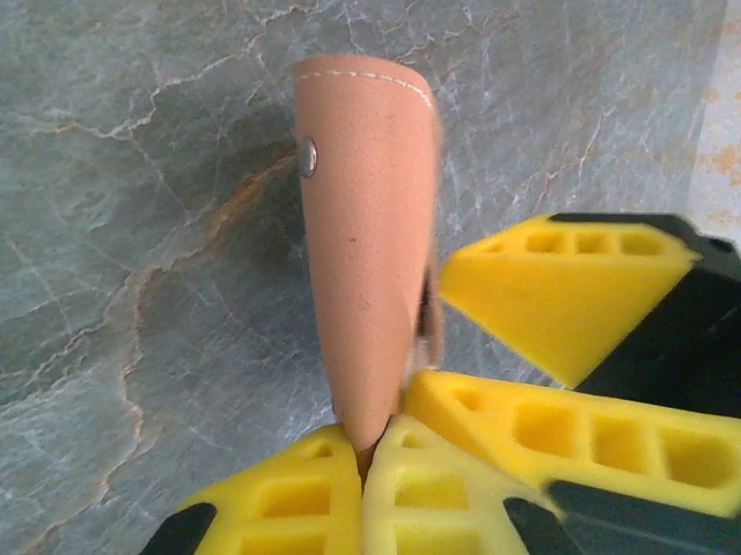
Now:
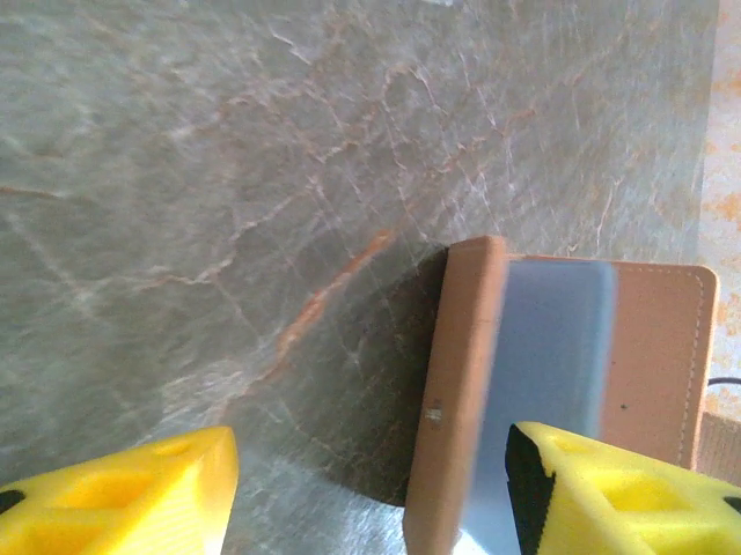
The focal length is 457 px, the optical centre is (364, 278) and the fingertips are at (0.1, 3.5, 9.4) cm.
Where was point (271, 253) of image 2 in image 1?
[199, 119]
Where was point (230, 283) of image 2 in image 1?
[150, 145]
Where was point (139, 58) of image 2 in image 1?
out of view
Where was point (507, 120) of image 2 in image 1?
[486, 18]
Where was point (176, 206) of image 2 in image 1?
[81, 42]
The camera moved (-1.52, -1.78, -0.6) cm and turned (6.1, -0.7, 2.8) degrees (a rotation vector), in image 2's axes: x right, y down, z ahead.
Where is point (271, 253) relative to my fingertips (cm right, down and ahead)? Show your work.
In image 1: (199, 119)
Lens distortion: small
With the camera's turn undone = (199, 119) rotated by (-6.1, 0.7, -2.8) degrees = (204, 180)
Disparity in y = 180 - 253 = -73 px
Pixels from centre = 180 - 278 = -98 px
Depth = (focal length * move down - pixels from centre * move ahead) / disparity = (457 * (-1.78) - (-98) * (-0.6)) / (-73) = (-813.46 - 58.8) / (-73) = -872.26 / (-73) = 11.9 cm
Right of the camera = (x - centre x) * depth / focal length = (271 - 364) * 11.9 / 457 = -2.4 cm
Down from the camera = (y - centre y) * depth / focal length = (253 - 278) * 11.9 / 457 = -0.7 cm
From the fingertips = (right, down, depth) - fingertips = (-2.4, -0.7, 11.9) - (0.1, 3.5, 9.4) = (-2.5, -4.2, 2.5) cm
Would closing now pinch that exact spot? no
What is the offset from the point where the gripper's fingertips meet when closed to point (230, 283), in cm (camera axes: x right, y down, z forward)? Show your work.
In image 1: (150, 145)
Lens distortion: small
With the camera's turn undone = (150, 145) rotated by (-6.1, 0.7, -2.8) degrees = (157, 207)
Disparity in y = 207 - 283 = -76 px
Pixels from centre = 207 - 278 = -71 px
Depth = (focal length * move down - pixels from centre * move ahead) / disparity = (457 * (-1.78) - (-71) * (-0.6)) / (-76) = (-813.46 - 42.6) / (-76) = -856.06 / (-76) = 11.3 cm
Right of the camera = (x - centre x) * depth / focal length = (230 - 364) * 11.3 / 457 = -3.3 cm
Down from the camera = (y - centre y) * depth / focal length = (283 - 278) * 11.3 / 457 = 0.1 cm
From the fingertips = (right, down, depth) - fingertips = (-3.3, 0.1, 11.3) - (0.1, 3.5, 9.4) = (-3.4, -3.4, 1.9) cm
Would closing now pinch that exact spot? no
